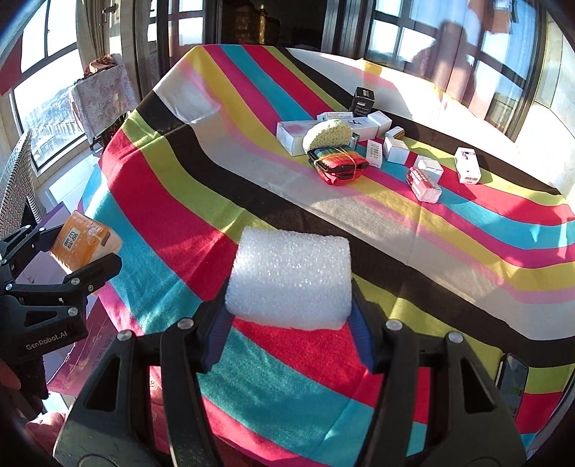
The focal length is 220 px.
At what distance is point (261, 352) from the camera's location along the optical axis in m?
0.149

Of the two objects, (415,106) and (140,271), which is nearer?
(140,271)

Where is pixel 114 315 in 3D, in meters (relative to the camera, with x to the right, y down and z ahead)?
(-0.168, 0.085, 0.147)

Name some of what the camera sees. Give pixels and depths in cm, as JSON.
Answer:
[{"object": "white foam block", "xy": [291, 277], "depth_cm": 9.9}]

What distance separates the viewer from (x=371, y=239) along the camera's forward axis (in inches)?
9.14

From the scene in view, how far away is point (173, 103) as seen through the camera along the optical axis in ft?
0.938

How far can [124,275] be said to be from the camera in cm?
17.4

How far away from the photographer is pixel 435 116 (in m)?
0.359

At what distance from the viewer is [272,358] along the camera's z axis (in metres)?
0.147

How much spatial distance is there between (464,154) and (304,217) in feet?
1.247

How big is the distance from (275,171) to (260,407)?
0.270 meters

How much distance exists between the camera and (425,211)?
0.278 metres

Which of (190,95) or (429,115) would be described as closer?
(190,95)

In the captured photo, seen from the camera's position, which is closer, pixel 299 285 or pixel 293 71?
pixel 299 285

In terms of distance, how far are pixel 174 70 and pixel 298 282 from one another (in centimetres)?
40.1

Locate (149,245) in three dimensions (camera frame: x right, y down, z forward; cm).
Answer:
(-15.0, 2.0, 20.1)

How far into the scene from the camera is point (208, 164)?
0.290 metres

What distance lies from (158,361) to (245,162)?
0.278 metres
